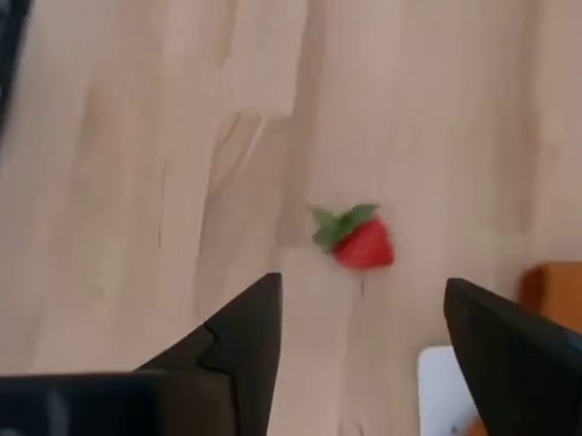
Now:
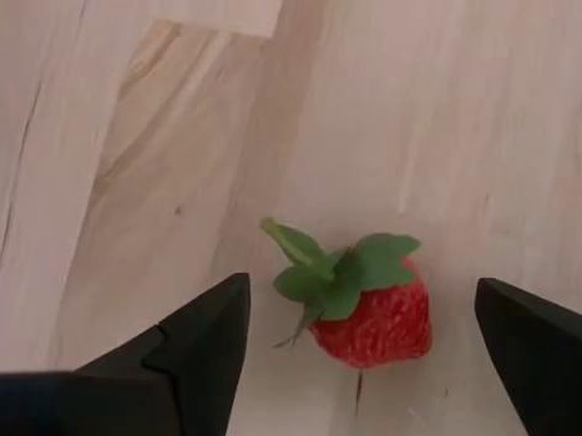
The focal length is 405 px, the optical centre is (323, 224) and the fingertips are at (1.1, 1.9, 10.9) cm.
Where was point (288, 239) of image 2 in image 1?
[319, 212]
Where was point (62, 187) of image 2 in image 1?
[188, 204]
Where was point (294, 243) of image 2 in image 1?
[319, 216]
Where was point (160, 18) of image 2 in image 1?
[229, 111]
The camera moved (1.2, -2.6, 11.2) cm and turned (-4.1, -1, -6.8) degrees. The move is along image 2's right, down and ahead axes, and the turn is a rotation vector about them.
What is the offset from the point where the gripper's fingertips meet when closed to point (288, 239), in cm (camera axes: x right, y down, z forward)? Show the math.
Match in image 1: (319, 212)
Lens distortion: small
With the camera's turn undone = (319, 212) rotated by (4.1, 1, 6.8) degrees = (329, 183)
Disparity in y = 183 - 239 = -56 px
Pixels from centre = 183 - 224 = -41 px
Depth = (focal length * move down - pixels from centre * move ahead) / disparity = (405 * (-2.6) - (-41) * 11.2) / (-56) = (-1053 - (-459.2)) / (-56) = -593.8 / (-56) = 10.6 cm
Right of the camera = (x - centre x) * depth / focal length = (288 - 323) * 10.6 / 405 = -0.9 cm
Down from the camera = (y - centre y) * depth / focal length = (239 - 224) * 10.6 / 405 = 0.4 cm
Offset = (right, down, depth) - fingertips = (-0.9, 0.4, 10.6) - (1.1, 1.9, 10.9) = (-2.0, -1.5, -0.3) cm
If I closed now, would that point be between the fingertips? maybe
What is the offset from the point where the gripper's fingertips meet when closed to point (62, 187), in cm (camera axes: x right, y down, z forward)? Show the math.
Match in image 1: (188, 204)
Lens distortion: small
With the camera's turn undone = (188, 204) rotated by (4.1, 1, 6.8) degrees = (200, 160)
Disparity in x = 200 - 62 = 138 px
Pixels from centre = 200 - 323 = -123 px
Depth = (focal length * move right - pixels from centre * move ahead) / disparity = (405 * 1.2 - (-123) * 11.2) / 138 = (486 - (-1377.6)) / 138 = 1863.6 / 138 = 13.5 cm
Right of the camera = (x - centre x) * depth / focal length = (62 - 323) * 13.5 / 405 = -8.7 cm
Down from the camera = (y - centre y) * depth / focal length = (187 - 224) * 13.5 / 405 = -1.2 cm
Offset = (right, down, depth) - fingertips = (-8.7, -1.2, 13.5) - (1.1, 1.9, 10.9) = (-9.8, -3.1, 2.6) cm
If I closed now, would that point be between the fingertips? no
